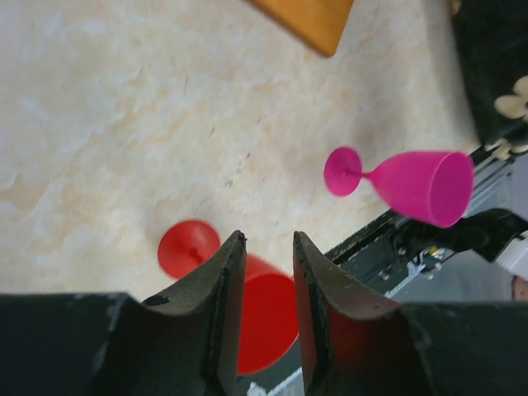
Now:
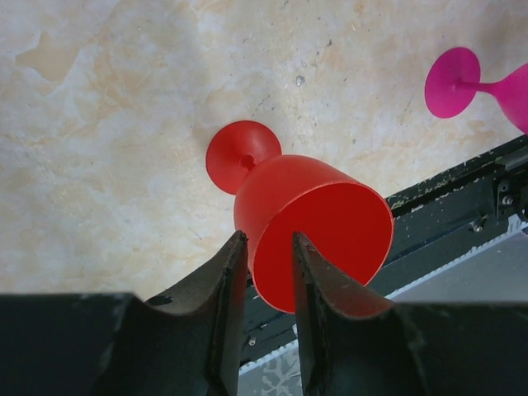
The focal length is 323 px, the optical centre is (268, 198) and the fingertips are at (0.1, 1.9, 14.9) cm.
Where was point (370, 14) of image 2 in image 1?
[275, 132]
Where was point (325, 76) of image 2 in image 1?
[248, 179]
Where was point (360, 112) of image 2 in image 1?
[278, 201]
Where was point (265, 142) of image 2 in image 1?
[206, 234]
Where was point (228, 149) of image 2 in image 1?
[176, 244]
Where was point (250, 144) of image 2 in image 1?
[194, 238]
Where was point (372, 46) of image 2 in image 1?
[280, 153]
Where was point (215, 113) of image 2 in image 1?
[163, 217]
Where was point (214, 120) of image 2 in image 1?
[163, 223]
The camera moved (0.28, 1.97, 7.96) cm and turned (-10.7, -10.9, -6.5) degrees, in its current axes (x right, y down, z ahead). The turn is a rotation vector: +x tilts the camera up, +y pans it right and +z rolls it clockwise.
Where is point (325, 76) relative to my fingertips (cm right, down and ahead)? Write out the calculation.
Same point in image 1: (248, 179)
Lens distortion: small
Corrected for the turn = (248, 179) rotated by (10.7, 10.9, 6.5) degrees = (316, 118)
Disparity in y = 118 - 76 = 42 px
Pixels from centre = 118 - 198 = -80 px
Depth = (focal length * move down - pixels from centre * move ahead) / disparity = (323 * 1.97 - (-80) * 7.96) / 42 = (636.31 - (-636.8)) / 42 = 1273.11 / 42 = 30.3 cm
Right of the camera = (x - centre x) * depth / focal length = (325 - 268) * 30.3 / 323 = 5.3 cm
Down from the camera = (y - centre y) * depth / focal length = (76 - 198) * 30.3 / 323 = -11.4 cm
From the fingertips = (right, down, depth) - fingertips = (5.3, -11.4, 30.3) - (0.1, 1.9, 14.9) = (5.2, -13.3, 15.4) cm
Between the fingers? no
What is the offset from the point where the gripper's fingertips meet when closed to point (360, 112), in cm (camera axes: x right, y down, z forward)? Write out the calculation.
Same point in image 1: (278, 201)
Lens distortion: small
Corrected for the turn = (278, 201) rotated by (10.7, 10.9, 6.5) degrees = (344, 144)
Disparity in y = 144 - 112 = 32 px
Pixels from centre = 144 - 198 = -54 px
Depth = (focal length * move down - pixels from centre * move ahead) / disparity = (323 * 1.97 - (-54) * 7.96) / 32 = (636.31 - (-429.84)) / 32 = 1066.15 / 32 = 33.3 cm
Right of the camera = (x - centre x) * depth / focal length = (360 - 268) * 33.3 / 323 = 9.5 cm
Down from the camera = (y - centre y) * depth / focal length = (112 - 198) * 33.3 / 323 = -8.9 cm
From the fingertips = (right, down, depth) - fingertips = (9.5, -8.9, 33.3) - (0.1, 1.9, 14.9) = (9.4, -10.8, 18.4) cm
Between the fingers? no
